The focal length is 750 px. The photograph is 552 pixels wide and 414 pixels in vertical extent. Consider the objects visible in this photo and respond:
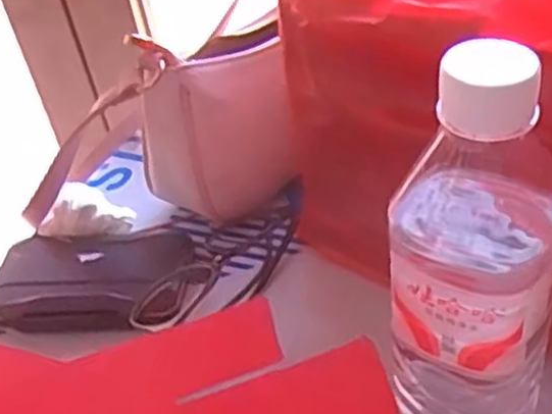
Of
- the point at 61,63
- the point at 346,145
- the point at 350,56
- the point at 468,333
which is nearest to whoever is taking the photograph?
the point at 468,333

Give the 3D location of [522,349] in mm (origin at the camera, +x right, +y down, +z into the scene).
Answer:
(96, 55, 285)

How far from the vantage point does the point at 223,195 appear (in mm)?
524

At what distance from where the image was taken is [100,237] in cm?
53.4

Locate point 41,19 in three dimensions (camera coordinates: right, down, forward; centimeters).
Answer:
(-26.0, -20.9, 86.6)

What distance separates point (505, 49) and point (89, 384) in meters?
0.279

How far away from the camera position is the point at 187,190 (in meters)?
0.522

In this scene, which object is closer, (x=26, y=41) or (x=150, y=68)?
(x=150, y=68)

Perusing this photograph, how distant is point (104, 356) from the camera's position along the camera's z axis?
16.22 inches

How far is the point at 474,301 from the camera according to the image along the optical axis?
0.872ft

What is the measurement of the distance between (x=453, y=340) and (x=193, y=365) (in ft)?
0.519

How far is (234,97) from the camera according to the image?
0.500 m

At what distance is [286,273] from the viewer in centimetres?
49.7

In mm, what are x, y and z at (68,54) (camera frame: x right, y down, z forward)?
(-235, -175, 884)

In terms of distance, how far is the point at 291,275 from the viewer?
19.58 inches

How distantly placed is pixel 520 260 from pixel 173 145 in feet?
0.945

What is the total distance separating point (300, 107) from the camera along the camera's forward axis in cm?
43.4

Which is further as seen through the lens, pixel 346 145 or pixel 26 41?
pixel 26 41

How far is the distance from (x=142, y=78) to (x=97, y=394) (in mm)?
193

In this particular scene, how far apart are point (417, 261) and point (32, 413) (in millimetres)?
236

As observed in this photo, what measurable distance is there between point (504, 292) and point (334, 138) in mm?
198

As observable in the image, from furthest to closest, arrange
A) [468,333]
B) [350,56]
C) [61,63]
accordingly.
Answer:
[61,63] > [350,56] > [468,333]

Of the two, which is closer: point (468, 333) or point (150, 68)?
point (468, 333)
